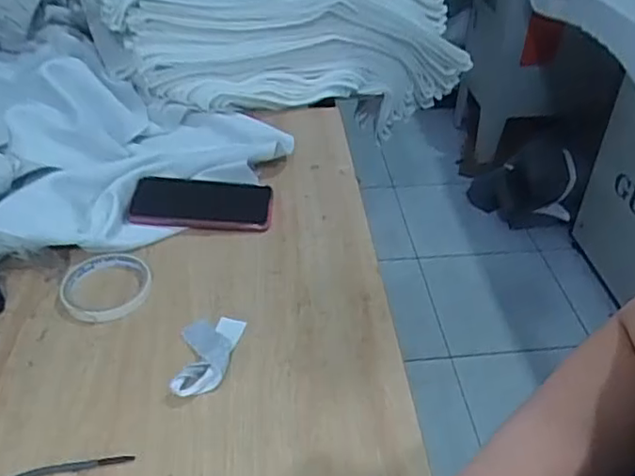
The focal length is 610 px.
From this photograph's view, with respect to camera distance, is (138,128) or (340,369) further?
(138,128)

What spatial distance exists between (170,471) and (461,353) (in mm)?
1219

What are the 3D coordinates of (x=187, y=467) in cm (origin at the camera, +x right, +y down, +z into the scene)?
(-10.3, 18.2, 49.0)

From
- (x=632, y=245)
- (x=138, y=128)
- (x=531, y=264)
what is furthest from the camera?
(x=531, y=264)

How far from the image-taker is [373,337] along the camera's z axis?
0.594 meters

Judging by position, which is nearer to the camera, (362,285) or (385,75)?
(362,285)

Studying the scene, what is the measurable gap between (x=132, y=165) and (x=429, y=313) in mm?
1127

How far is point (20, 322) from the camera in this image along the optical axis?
2.021 ft

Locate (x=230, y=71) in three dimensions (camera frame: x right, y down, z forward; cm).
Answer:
(-12.7, -24.4, 90.4)

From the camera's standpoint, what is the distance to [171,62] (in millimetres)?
881

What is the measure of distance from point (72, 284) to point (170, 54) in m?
0.392

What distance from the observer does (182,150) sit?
30.31 inches

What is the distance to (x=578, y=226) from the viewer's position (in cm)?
178.0

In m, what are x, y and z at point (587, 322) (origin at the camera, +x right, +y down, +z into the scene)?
(0.756, 0.236, 1.667)

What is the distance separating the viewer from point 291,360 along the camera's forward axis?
570 mm

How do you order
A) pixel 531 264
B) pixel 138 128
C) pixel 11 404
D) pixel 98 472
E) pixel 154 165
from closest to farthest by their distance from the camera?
pixel 98 472, pixel 11 404, pixel 154 165, pixel 138 128, pixel 531 264

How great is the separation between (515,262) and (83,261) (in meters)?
1.473

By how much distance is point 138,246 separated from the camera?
2.297ft

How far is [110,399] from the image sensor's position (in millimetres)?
541

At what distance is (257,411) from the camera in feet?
1.735

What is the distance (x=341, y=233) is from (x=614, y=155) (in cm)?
117.0

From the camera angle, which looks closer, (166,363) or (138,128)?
(166,363)

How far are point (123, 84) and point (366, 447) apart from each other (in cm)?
63.5
